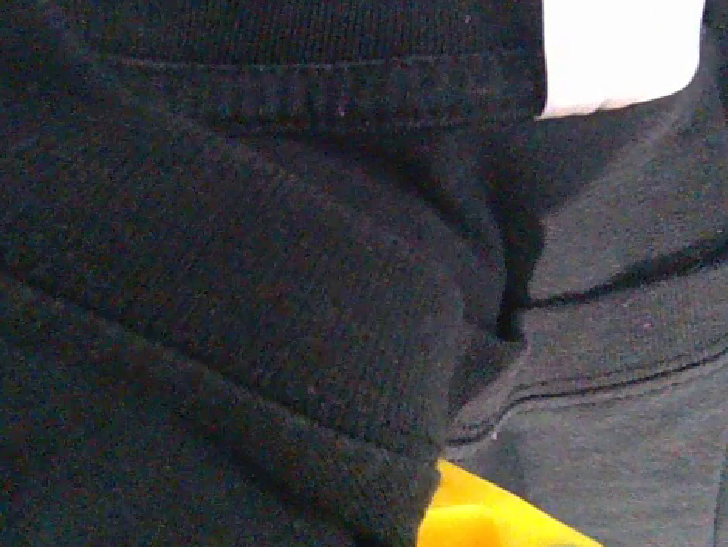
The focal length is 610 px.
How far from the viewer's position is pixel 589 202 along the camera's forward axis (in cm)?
10.5

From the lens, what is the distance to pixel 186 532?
5.5 centimetres

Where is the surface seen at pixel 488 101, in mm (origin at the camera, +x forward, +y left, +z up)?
(88, -18, 25)

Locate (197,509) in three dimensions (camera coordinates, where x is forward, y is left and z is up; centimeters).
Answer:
(5.5, 1.5, -2.2)

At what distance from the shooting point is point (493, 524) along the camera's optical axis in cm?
6.9

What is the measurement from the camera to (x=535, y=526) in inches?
2.68

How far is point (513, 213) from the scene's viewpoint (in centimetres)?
10.5

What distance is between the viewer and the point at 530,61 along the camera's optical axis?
0.09 meters

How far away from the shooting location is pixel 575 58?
87 mm

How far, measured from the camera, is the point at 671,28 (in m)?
0.09

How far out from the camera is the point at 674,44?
0.09m
